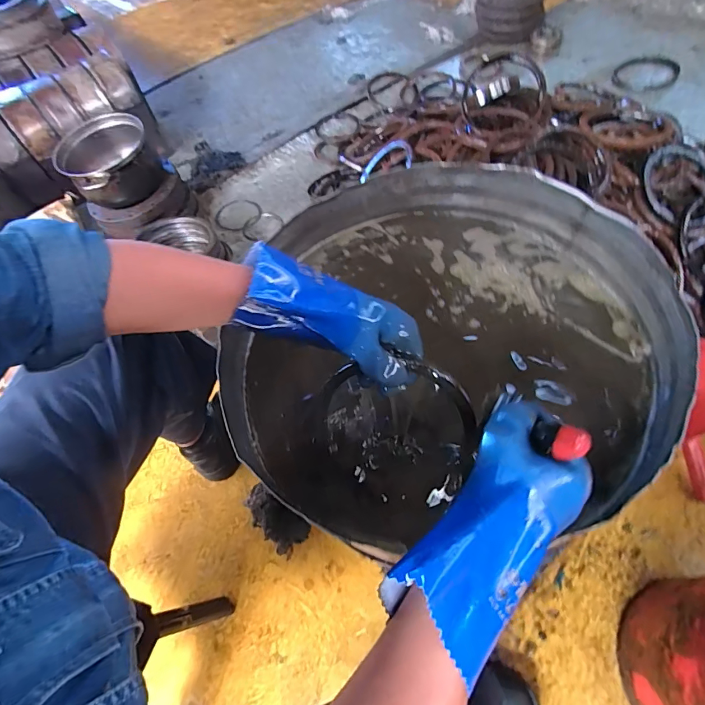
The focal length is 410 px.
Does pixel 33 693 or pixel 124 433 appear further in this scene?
pixel 124 433

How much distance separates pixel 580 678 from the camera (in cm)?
60.8

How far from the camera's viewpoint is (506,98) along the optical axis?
1064 mm

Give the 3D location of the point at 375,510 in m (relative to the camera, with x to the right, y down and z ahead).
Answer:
(0.029, 0.197, 0.509)

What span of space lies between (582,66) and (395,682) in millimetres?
1939

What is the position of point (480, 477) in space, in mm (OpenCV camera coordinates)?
(92, 90, 293)

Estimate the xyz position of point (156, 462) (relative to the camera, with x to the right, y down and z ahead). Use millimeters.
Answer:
(-416, 233, 867)

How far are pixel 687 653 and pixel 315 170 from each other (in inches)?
50.81

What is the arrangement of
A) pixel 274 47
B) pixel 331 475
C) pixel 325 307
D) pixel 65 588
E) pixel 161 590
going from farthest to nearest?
1. pixel 274 47
2. pixel 161 590
3. pixel 331 475
4. pixel 325 307
5. pixel 65 588

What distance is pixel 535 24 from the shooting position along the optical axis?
1579mm

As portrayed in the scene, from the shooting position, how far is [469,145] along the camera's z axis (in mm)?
971

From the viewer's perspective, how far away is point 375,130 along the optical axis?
122.4cm

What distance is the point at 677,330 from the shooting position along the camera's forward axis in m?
0.508

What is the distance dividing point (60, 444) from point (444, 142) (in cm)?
101.6

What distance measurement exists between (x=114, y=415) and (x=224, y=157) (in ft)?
3.729

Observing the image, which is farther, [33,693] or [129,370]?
[129,370]

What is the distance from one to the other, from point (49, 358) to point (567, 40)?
6.475 ft

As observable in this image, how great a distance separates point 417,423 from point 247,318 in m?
0.252

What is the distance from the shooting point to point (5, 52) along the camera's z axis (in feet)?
4.574

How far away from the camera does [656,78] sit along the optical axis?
137.9 cm

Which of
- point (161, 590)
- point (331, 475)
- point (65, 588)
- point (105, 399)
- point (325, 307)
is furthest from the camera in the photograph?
point (161, 590)

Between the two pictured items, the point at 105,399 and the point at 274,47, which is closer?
the point at 105,399

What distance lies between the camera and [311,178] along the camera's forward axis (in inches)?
48.28
